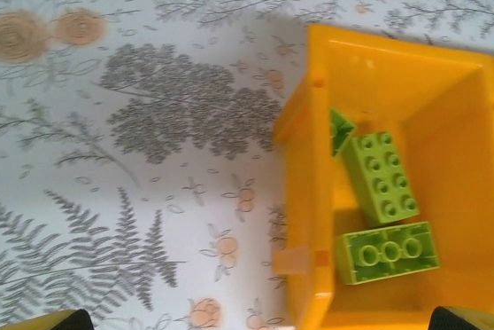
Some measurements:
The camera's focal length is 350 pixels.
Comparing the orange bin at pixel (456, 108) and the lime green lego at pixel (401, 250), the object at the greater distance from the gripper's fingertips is the orange bin.
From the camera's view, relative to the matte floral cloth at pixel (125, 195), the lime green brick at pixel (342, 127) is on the right.
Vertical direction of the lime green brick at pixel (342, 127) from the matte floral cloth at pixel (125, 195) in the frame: up
